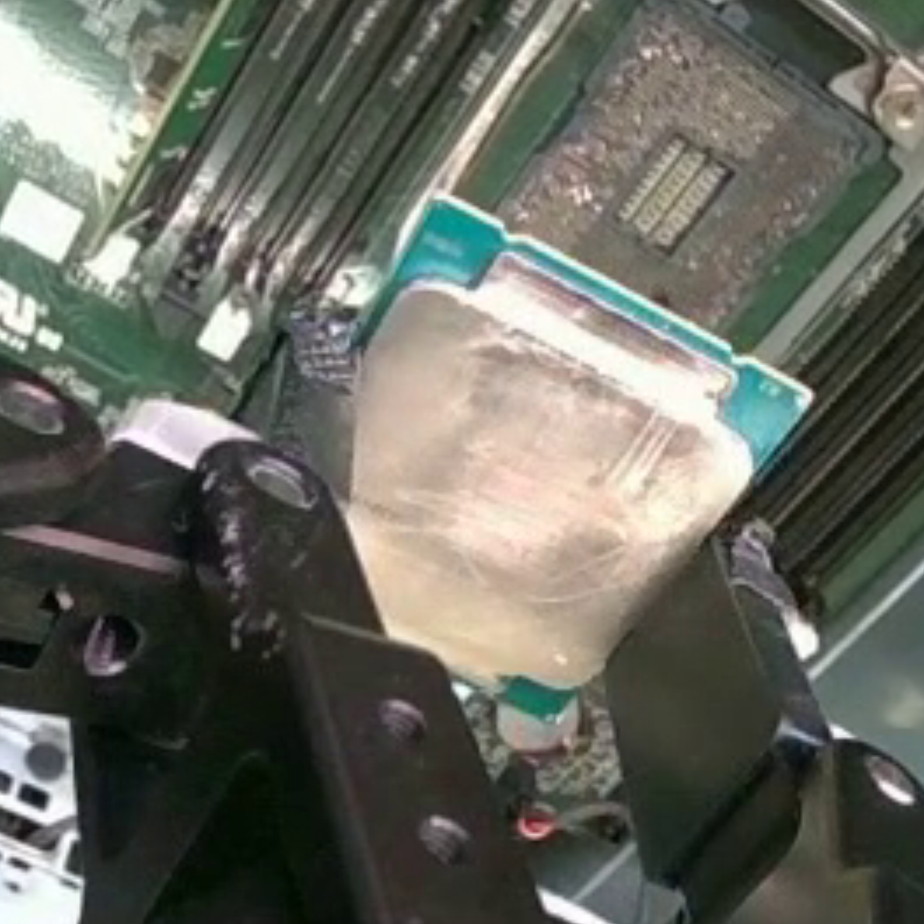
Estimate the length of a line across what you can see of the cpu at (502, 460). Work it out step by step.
Physical size ~ 4.1 cm
Endpoints: (354, 379), (683, 558)
Size in pixels = sqrt((683 - 354)**2 + (558 - 379)**2) = 375 px
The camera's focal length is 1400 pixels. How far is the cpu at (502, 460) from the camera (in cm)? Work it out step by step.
Distance = focal length * physical size / size in pixels = 1400 * 4.1 / 375 = 15.3 cm
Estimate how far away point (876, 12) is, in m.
0.234
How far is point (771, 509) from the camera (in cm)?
28.8
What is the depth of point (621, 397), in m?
0.139
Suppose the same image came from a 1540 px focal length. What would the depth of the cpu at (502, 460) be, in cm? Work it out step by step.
Distance = focal length * physical size / size in pixels = 1540 * 4.1 / 375 = 16.8 cm
